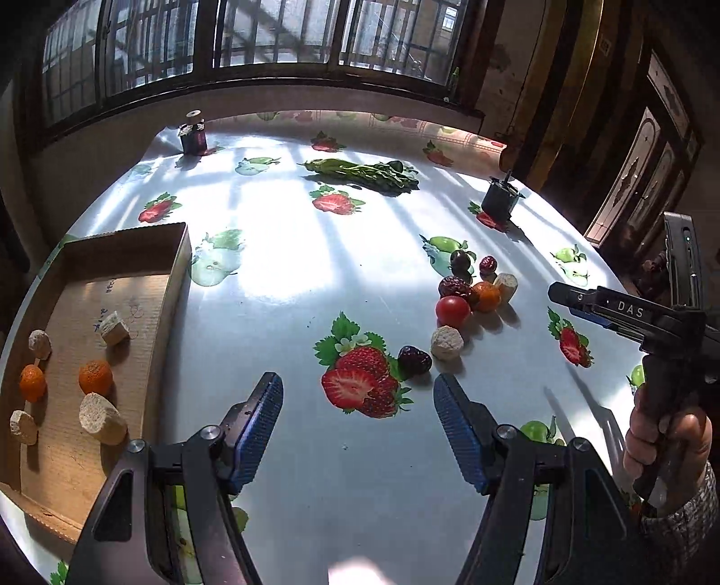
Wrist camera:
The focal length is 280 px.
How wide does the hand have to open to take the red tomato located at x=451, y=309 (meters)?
0.030 meters
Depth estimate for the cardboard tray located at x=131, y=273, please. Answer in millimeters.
223 millimeters
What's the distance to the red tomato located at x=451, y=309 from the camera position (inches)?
9.4 inches
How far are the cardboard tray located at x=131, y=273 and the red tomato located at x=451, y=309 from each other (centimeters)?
33.1 centimeters
